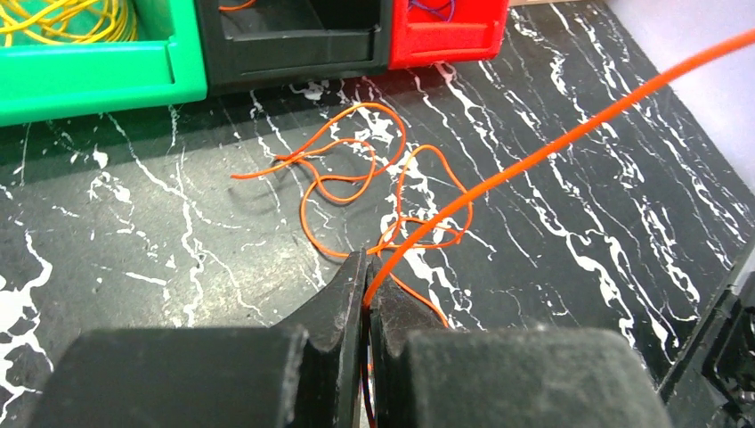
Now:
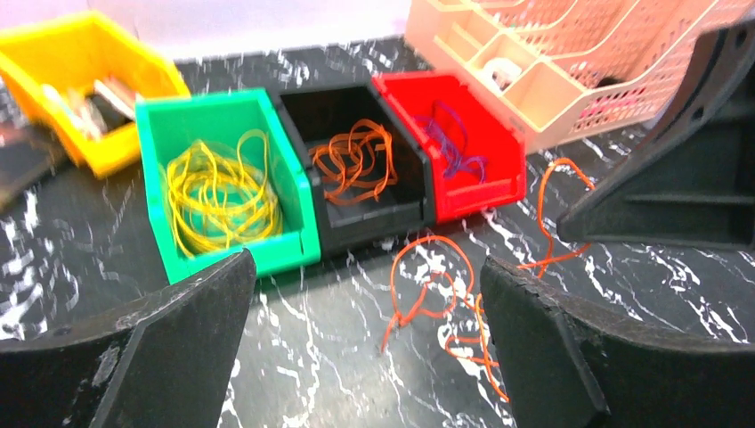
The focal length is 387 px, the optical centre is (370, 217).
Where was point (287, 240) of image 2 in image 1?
[142, 52]
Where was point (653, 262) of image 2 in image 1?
[607, 155]
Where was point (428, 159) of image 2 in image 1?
out of view
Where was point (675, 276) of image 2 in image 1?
[624, 172]
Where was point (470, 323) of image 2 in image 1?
[422, 212]
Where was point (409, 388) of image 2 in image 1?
hidden
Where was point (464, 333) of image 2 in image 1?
[414, 223]
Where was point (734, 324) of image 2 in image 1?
[666, 224]
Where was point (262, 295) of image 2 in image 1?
[98, 151]
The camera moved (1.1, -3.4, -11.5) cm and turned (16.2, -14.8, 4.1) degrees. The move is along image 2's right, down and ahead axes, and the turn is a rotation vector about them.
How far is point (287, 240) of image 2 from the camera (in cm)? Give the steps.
In image 1: (142, 52)
Lens distortion: small
Without the rotation = (142, 52) rotated by (-16.2, 14.8, -4.1) degrees = (266, 191)
Disparity in y = 191 - 240 = -49 px
Pixels from centre = 191 - 217 = -26 px
Depth = (focal length * move down - pixels from centre * move ahead) / disparity = (387 * (-3.4) - (-26) * (-11.5)) / (-49) = (-1315.8 - 299) / (-49) = -1614.8 / (-49) = 33.0 cm
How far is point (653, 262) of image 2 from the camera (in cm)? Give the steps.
In image 1: (607, 155)
Lens distortion: small
Without the rotation = (607, 155) rotated by (-16.2, 14.8, -4.1) degrees = (767, 240)
Disparity in x = 767 - 653 = 114 px
Pixels from centre = 767 - 370 = 397 px
Depth = (focal length * move right - pixels from centre * move ahead) / disparity = (387 * 1.1 - 397 * (-11.5)) / 114 = (425.7 - (-4565.5)) / 114 = 4991.2 / 114 = 43.8 cm
